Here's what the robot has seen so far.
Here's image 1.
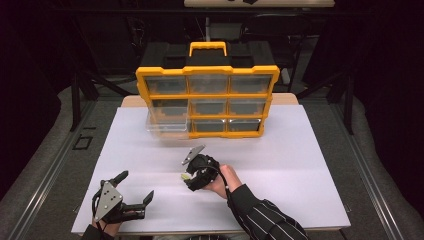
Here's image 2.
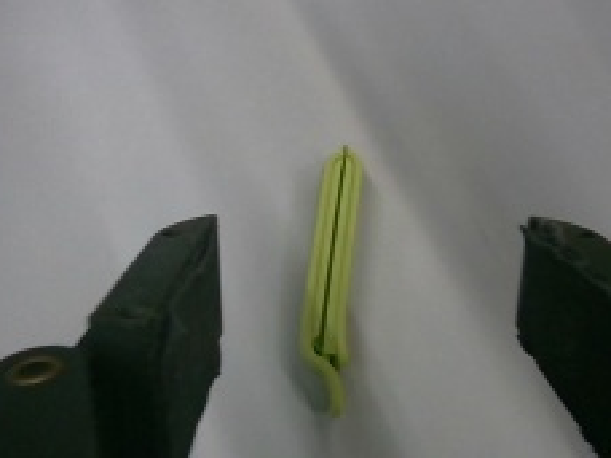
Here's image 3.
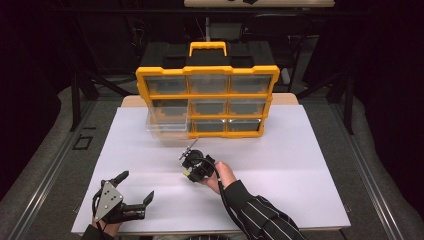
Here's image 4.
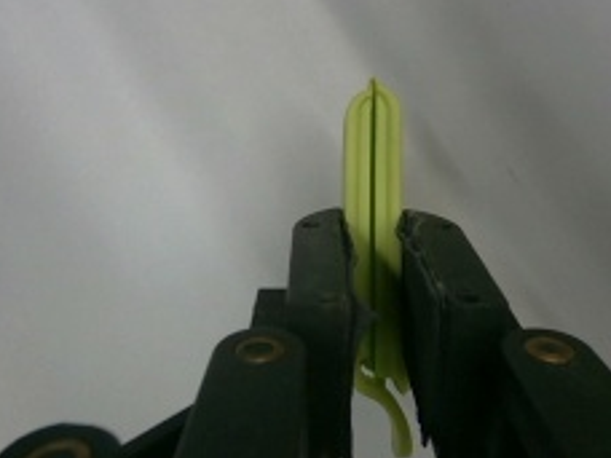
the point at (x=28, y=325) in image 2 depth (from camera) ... 0.148 m
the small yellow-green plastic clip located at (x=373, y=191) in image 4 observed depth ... 0.091 m
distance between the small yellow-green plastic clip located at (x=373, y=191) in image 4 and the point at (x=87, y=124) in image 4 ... 0.085 m
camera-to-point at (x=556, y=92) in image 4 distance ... 0.135 m
